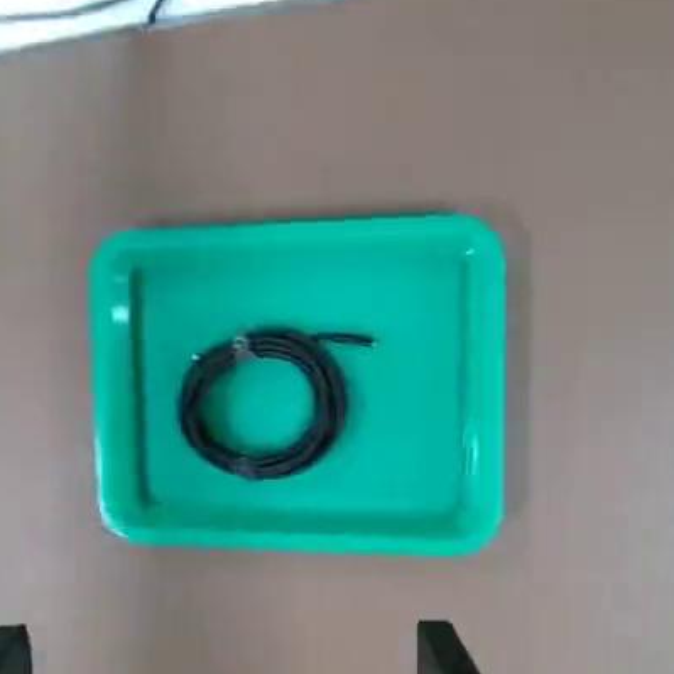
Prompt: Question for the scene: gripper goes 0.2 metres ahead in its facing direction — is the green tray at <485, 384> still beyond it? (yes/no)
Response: yes

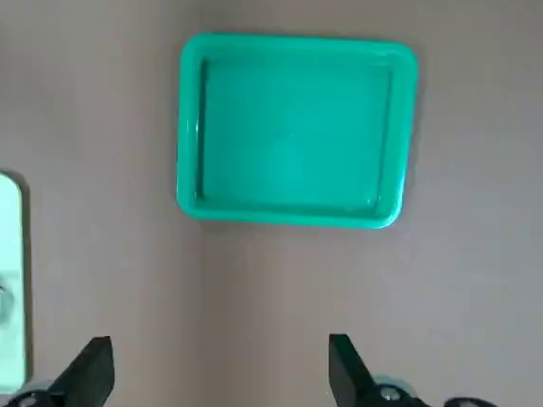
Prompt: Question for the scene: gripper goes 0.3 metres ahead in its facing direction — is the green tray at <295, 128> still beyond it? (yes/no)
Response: yes

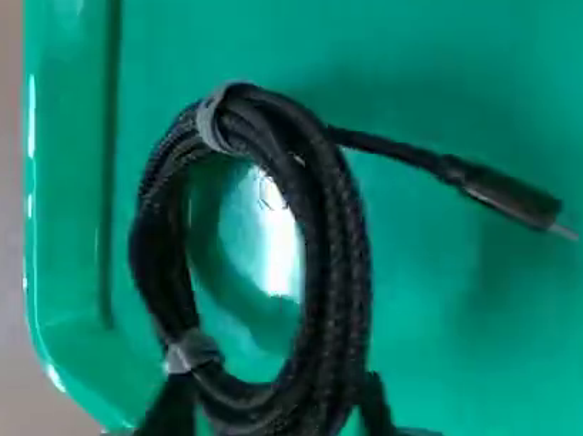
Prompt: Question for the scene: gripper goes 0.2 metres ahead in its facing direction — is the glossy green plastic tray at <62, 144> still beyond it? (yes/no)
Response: no

